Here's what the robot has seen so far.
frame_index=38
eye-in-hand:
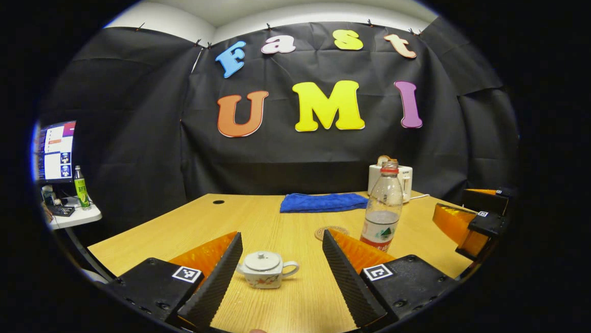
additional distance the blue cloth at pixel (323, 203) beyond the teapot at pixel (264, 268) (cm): 40.2
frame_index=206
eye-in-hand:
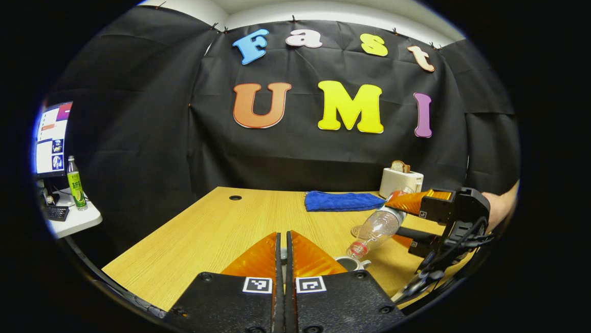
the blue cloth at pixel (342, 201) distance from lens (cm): 61.6
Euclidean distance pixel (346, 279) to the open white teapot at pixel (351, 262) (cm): 18.9
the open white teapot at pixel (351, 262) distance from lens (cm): 20.8
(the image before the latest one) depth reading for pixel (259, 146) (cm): 79.0
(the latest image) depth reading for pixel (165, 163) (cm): 62.7
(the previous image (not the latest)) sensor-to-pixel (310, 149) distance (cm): 76.3
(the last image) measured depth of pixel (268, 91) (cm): 77.4
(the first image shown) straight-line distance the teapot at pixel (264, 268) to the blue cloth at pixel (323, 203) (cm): 42.6
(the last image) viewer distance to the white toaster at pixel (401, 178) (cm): 59.1
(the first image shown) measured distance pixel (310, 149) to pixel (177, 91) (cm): 96.7
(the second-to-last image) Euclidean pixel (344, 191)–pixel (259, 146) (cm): 48.8
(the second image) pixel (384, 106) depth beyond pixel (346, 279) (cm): 66.0
